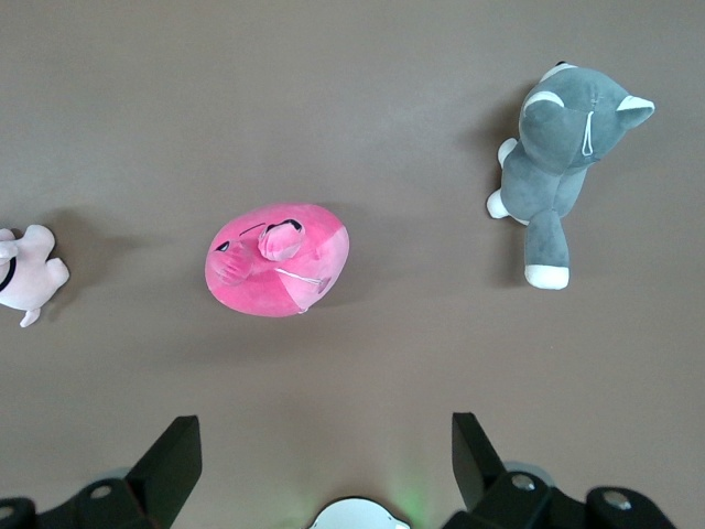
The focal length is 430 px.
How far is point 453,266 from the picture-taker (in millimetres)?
638

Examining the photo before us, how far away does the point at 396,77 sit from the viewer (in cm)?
58.9

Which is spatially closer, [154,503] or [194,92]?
[154,503]

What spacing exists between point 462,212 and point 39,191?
622 millimetres

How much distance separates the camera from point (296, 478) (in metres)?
0.708

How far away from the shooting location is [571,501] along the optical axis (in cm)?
10.4

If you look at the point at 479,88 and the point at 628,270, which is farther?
the point at 628,270

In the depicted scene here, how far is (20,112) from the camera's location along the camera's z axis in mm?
600

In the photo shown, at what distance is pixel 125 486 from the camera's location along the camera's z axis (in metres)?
0.108

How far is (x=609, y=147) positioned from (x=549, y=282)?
0.555 ft

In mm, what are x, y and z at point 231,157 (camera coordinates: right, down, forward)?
(-177, -157, 611)

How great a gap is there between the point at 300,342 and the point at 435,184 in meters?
0.314

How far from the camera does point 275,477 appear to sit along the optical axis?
0.708m

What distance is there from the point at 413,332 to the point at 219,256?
33.6cm

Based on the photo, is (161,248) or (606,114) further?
(161,248)

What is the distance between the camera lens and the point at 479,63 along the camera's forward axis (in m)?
0.584

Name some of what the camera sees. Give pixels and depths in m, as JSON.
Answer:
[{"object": "pink toy", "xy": [277, 260], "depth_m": 0.455}, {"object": "cat plush", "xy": [562, 166], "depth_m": 0.497}, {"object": "pale plush", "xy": [26, 277], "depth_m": 0.579}]

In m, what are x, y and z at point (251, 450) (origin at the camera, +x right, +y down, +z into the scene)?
(-0.170, 0.303, 0.698)
